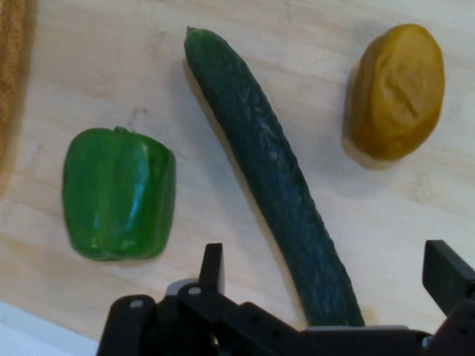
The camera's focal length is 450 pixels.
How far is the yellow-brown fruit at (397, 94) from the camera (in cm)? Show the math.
Actual span ≈ 8.7 cm
Opposite edges: (386, 160), (410, 24)
Apparent span = √((410 - 386)² + (160 - 24)²) = 138 px
Depth = focal length · actual span / apparent span = 450 · 8.7 / 138 = 28.4 cm
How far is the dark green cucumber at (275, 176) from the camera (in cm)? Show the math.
Actual span ≈ 3.6 cm
Opposite edges: (250, 188), (298, 166)
Apparent span = √((298 - 250)² + (188 - 166)²) = 53 px
Depth = focal length · actual span / apparent span = 450 · 3.6 / 53 = 30.6 cm
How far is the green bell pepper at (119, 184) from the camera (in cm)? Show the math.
Actual span ≈ 8.6 cm
Opposite edges: (119, 127), (119, 259)
Apparent span = 259 - 127 = 132 px
Depth = focal length · actual span / apparent span = 450 · 8.6 / 132 = 29.3 cm
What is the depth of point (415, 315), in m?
0.311
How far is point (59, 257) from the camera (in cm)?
34.0
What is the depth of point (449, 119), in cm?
33.4
